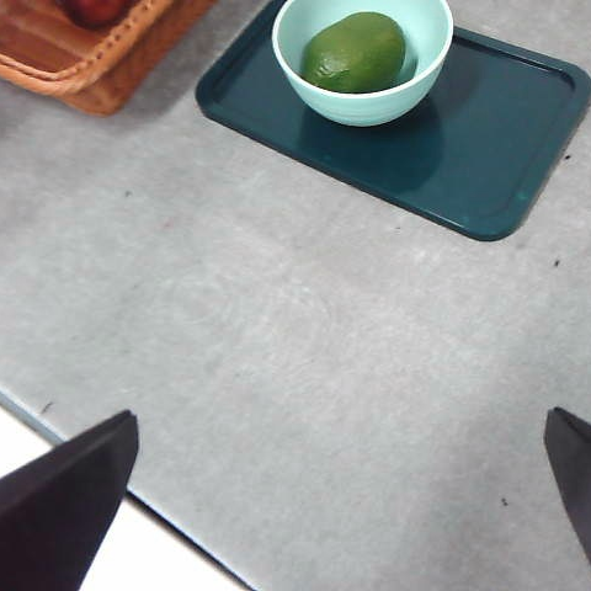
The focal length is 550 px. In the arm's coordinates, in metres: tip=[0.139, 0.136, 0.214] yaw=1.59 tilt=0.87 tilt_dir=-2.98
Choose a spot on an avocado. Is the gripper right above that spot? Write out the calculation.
Avocado: at (355, 52)
Spot straight below the gripper: (398, 524)
Offset right in the picture ≈ -0.014 m
Offset up in the picture ≈ 0.283 m
Picture right, in the arm's axes = (cos(yaw), sin(yaw)) = (cos(1.59), sin(1.59)) = (-0.019, 1.000)
Picture up, in the arm's axes = (-sin(yaw), cos(yaw)) = (-1.000, -0.019)
Move = offset right × picture right + offset up × picture up = -0.014 × (-0.019, 1.000) + 0.283 × (-1.000, -0.019) = (-0.283, -0.019) m
Goal = tip + move = (0.139, 0.136) + (-0.283, -0.019) = (-0.144, 0.117) m
Length of the move = √((-0.283)² + (-0.019)²) = 0.284 m
Lined up (within 0.02 m)? 0.284 ≥ 0.02, so no
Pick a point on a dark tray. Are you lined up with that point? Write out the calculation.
Dark tray: at (478, 137)
Spot straight below the gripper: (398, 524)
Offset right in the picture ≈ 0.067 m
Offset up in the picture ≈ 0.254 m
Picture right, in the arm's axes = (cos(yaw), sin(yaw)) = (cos(1.59), sin(1.59)) = (-0.019, 1.000)
Picture up, in the arm's axes = (-sin(yaw), cos(yaw)) = (-1.000, -0.019)
Move = offset right × picture right + offset up × picture up = 0.067 × (-0.019, 1.000) + 0.254 × (-1.000, -0.019) = (-0.255, 0.062) m
Goal = tip + move = (0.139, 0.136) + (-0.255, 0.062) = (-0.116, 0.198) m
Length of the move = √((-0.255)² + 0.062²) = 0.262 m
Lined up (within 0.02 m)? 0.262 ≥ 0.02, so no
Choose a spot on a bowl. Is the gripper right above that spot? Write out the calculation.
Bowl: at (362, 106)
Spot straight below the gripper: (398, 524)
Offset right in the picture ≈ -0.009 m
Offset up in the picture ≈ 0.240 m
Picture right, in the arm's axes = (cos(yaw), sin(yaw)) = (cos(1.59), sin(1.59)) = (-0.019, 1.000)
Picture up, in the arm's axes = (-sin(yaw), cos(yaw)) = (-1.000, -0.019)
Move = offset right × picture right + offset up × picture up = -0.009 × (-0.019, 1.000) + 0.240 × (-1.000, -0.019) = (-0.240, -0.014) m
Goal = tip + move = (0.139, 0.136) + (-0.240, -0.014) = (-0.101, 0.122) m
Length of the move = √((-0.240)² + (-0.014)²) = 0.240 m
Lined up (within 0.02 m)? 0.240 ≥ 0.02, so no
